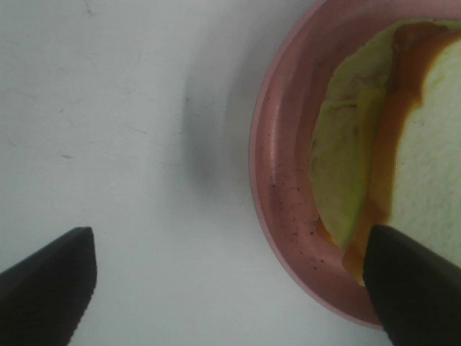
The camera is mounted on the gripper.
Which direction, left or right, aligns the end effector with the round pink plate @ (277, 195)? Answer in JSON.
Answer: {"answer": "right"}
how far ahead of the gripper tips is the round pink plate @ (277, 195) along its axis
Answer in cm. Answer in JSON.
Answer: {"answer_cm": 8.9}
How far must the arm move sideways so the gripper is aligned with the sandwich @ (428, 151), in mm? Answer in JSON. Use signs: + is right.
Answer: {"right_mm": 93}
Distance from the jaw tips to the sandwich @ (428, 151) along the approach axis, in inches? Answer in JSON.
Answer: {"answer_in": 2.2}
